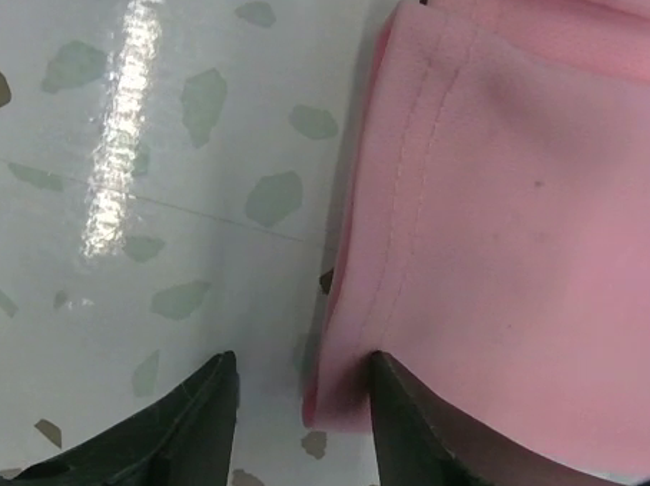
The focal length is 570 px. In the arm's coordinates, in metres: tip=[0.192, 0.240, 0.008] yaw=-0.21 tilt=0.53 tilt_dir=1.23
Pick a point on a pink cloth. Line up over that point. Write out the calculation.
Pink cloth: at (546, 253)
Going straight down, the gripper lands at: (298, 359)
Gap right in the picture ≈ 0.063 m
Gap up in the picture ≈ 0.029 m
Picture right, in the arm's axes = (cos(yaw), sin(yaw)) = (cos(-0.21), sin(-0.21)) = (0.978, -0.208)
Picture up, in the arm's axes = (-sin(yaw), cos(yaw)) = (0.208, 0.978)
Move = gap right × picture right + gap up × picture up = 0.063 × (0.978, -0.208) + 0.029 × (0.208, 0.978) = (0.068, 0.015) m
New position = tip + move = (0.192, 0.240) + (0.068, 0.015) = (0.260, 0.255) m
Distance to move = √(0.068² + 0.015²) = 0.070 m
Lined up before moving (within 0.02 m)? 0.070 ≥ 0.02, so no
